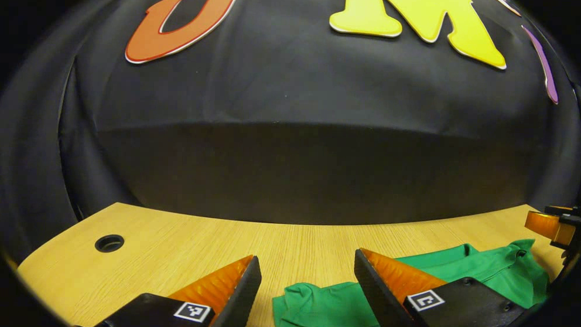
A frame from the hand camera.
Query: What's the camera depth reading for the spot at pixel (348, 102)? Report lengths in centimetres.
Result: 22
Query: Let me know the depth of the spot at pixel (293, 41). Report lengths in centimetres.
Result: 21
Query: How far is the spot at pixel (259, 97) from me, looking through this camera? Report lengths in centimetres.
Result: 23
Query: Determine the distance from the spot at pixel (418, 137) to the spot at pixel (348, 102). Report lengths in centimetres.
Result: 11
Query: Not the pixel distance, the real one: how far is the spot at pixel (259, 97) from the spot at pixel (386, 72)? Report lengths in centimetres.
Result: 17
